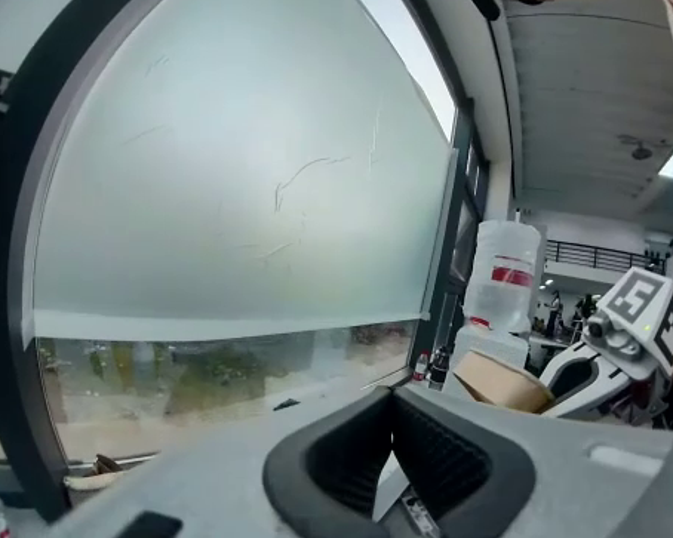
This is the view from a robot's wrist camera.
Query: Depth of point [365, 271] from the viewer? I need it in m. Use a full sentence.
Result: The distance between the lens and point [365, 271] is 0.921 meters.
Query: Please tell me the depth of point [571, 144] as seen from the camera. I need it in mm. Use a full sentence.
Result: Point [571, 144] has a depth from the camera of 1430 millimeters.
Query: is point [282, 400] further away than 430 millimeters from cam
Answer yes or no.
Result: Yes
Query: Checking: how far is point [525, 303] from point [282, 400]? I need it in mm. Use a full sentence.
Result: The real-world distance between point [525, 303] and point [282, 400] is approximately 1013 millimeters.
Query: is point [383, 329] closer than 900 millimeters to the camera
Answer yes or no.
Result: No
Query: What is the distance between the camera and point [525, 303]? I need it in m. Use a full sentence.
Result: Relative to the camera, point [525, 303] sits at a depth of 0.682 meters.
